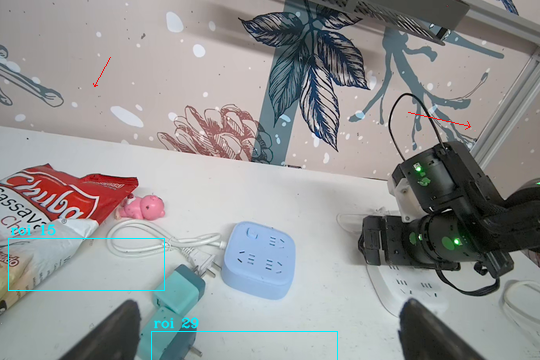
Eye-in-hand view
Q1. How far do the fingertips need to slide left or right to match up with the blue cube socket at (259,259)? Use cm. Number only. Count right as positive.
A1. -0.9

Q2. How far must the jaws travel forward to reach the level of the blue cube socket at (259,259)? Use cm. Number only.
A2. 20.1

